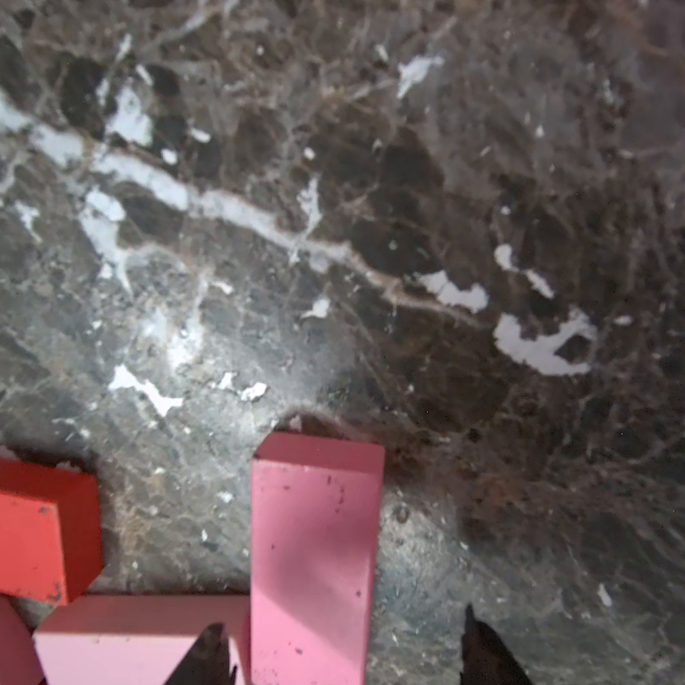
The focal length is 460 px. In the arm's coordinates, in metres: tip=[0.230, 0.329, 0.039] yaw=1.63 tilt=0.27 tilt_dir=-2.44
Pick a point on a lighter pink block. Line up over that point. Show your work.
Lighter pink block: at (133, 653)
Spot straight below the gripper: (353, 604)
Offset right in the image ≈ -0.058 m
Offset up in the image ≈ -0.024 m
Image right, in the arm's axes = (cos(yaw), sin(yaw)) = (cos(1.63), sin(1.63)) = (-0.059, 0.998)
Image up, in the arm's axes = (-sin(yaw), cos(yaw)) = (-0.998, -0.059)
Move = offset right × image right + offset up × image up = -0.058 × (-0.059, 0.998) + (-0.024) × (-0.998, -0.059) = (0.027, -0.056) m
Target = tip + move = (0.230, 0.329) + (0.027, -0.056) = (0.257, 0.273) m
Distance to move = √(0.027² + (-0.056)²) = 0.062 m
Lined up already (within 0.02 m)? 0.062 ≥ 0.02, so no
